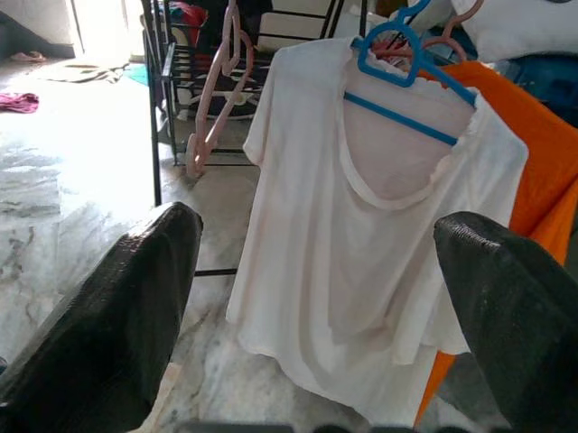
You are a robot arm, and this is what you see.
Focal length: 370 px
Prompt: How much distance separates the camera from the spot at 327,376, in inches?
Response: 29.1 in

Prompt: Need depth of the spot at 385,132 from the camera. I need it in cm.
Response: 49.7 cm

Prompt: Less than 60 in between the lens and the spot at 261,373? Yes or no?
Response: Yes

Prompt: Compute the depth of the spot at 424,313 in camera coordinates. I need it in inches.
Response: 20.2 in

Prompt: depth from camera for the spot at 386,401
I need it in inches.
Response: 26.2 in

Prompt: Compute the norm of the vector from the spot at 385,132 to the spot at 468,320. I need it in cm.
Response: 43.9 cm

